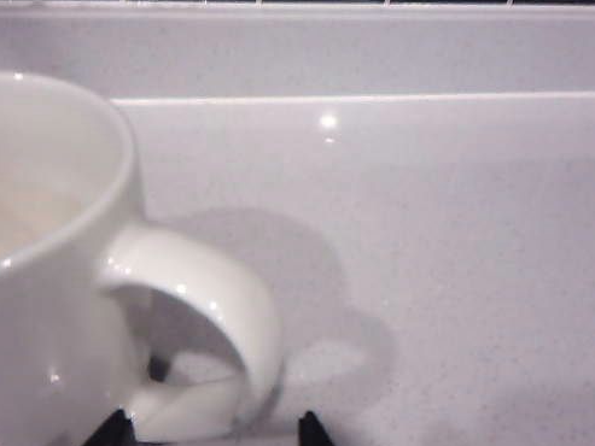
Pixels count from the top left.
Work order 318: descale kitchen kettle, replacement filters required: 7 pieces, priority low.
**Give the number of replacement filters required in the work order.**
7 pieces

**Could you check which is nearer to the camera, the mug at pixel (0, 281) or the surface at (22, 141)?**
the mug at pixel (0, 281)

**Estimate, in the real 3D scene, the distance from the mug at pixel (0, 281) to the surface at (563, 344). In cm, please.**
19.3 cm

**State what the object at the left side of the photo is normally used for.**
It is normally used for drinking hot drinks such as coffee or tea.

**How much more distant than the surface at (563, 344) is the surface at (128, 70)? In cm, please.**
10.7 cm

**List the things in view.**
A white mug, a speckled countertop, gripper tips

**What's the z-distance of the surface at (278, 33) from the camera? In cm, please.**
31.9 cm

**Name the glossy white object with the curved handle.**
It is a mug.

